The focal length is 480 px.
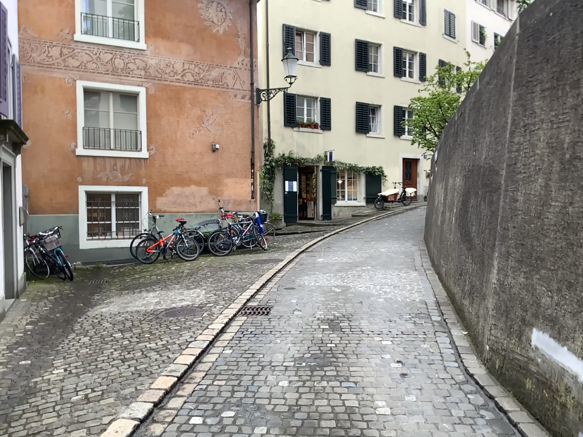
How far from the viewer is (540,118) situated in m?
3.37

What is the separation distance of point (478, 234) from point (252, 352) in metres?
2.34

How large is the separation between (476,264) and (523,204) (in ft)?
3.81

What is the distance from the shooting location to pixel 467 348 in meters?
4.24

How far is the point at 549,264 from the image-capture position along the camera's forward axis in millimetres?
3029

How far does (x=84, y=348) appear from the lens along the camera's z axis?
456cm

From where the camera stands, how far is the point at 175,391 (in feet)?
11.3

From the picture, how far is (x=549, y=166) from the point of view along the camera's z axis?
3.15 meters

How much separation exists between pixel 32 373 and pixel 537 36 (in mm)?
4698

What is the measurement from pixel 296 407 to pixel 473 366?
61.7 inches

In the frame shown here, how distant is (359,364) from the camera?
402 centimetres

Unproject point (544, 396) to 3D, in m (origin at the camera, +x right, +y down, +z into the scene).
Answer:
(1.57, 1.08, 2.94)

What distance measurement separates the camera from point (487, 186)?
14.4 ft

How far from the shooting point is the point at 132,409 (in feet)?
10.4

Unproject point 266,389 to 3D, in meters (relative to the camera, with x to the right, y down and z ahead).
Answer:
(-0.15, 1.25, 3.54)

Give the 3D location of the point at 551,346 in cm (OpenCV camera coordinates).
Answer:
(157, 76, 287)
